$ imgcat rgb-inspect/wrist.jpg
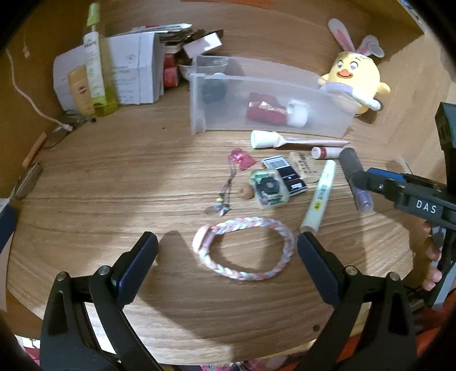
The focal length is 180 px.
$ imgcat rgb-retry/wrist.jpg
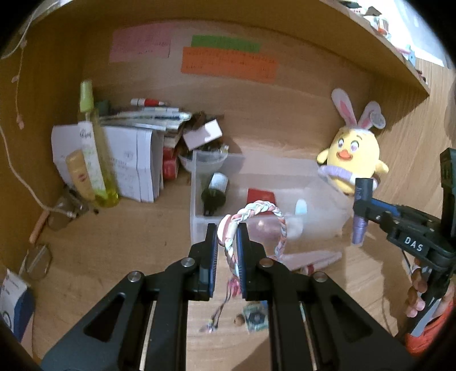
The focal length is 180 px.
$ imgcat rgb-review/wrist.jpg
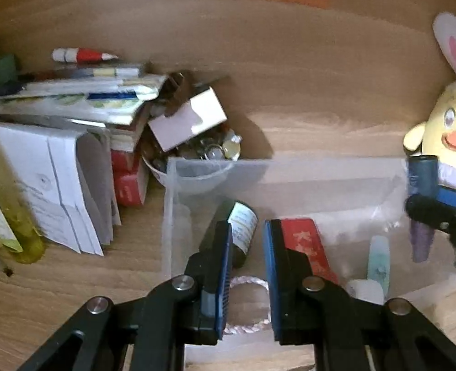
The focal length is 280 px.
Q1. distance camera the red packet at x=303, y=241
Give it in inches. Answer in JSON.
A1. {"answer_in": 10.7}

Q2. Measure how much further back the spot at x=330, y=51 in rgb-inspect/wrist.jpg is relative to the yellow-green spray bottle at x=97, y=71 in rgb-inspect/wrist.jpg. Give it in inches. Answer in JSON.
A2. {"answer_in": 5.8}

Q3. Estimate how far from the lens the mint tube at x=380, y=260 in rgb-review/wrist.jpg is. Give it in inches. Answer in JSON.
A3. {"answer_in": 9.7}

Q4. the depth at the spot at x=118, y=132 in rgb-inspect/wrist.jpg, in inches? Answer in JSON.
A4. {"answer_in": 8.2}

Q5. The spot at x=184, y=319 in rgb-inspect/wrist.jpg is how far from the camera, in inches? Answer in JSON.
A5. {"answer_in": 3.4}

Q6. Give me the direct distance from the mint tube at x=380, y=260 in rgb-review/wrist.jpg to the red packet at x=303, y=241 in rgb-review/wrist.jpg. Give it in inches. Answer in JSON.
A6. {"answer_in": 3.2}

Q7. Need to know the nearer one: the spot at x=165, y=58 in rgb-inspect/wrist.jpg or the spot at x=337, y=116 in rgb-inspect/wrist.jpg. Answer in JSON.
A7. {"answer": "spot at x=337, y=116 in rgb-inspect/wrist.jpg"}

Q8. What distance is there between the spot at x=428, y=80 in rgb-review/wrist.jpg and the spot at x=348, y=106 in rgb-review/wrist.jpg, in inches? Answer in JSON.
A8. {"answer_in": 5.7}

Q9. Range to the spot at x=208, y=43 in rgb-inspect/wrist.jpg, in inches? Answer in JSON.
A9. {"answer_in": 10.4}

